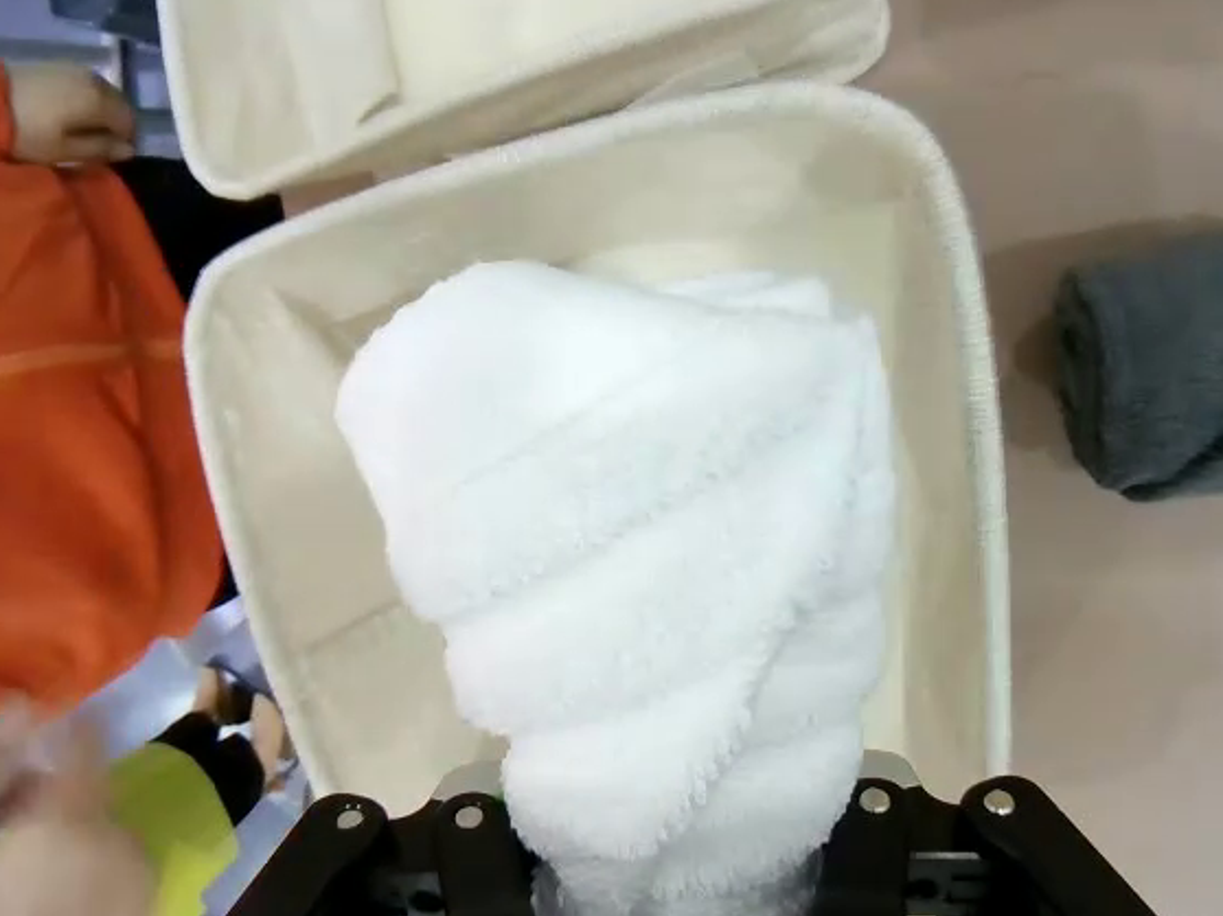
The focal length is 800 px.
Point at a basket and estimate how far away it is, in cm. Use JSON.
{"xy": [386, 62], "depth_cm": 29.0}
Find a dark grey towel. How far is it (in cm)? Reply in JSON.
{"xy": [1213, 351], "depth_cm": 19.3}
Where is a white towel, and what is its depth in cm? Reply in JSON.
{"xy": [634, 487], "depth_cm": 9.2}
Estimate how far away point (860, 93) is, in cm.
14.8
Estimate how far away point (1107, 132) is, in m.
0.240
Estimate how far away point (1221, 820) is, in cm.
30.1
